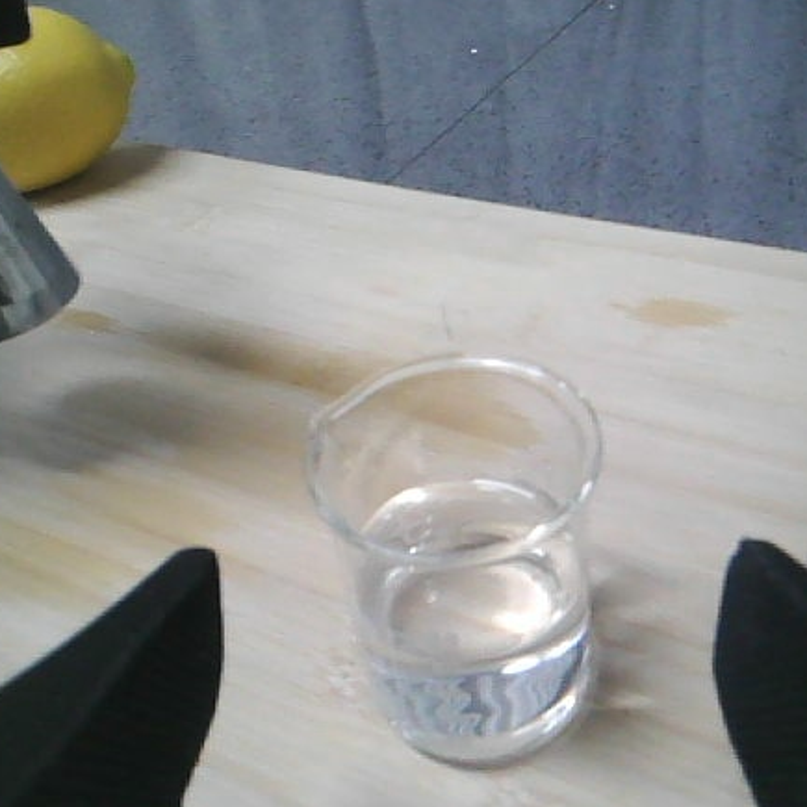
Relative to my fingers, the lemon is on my left.
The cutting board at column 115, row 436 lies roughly 16.6 cm from the fingertips.
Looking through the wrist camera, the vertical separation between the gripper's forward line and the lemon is 4.2 cm up.
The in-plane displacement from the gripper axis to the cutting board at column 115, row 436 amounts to 9.9 cm left and 3.6 cm down.
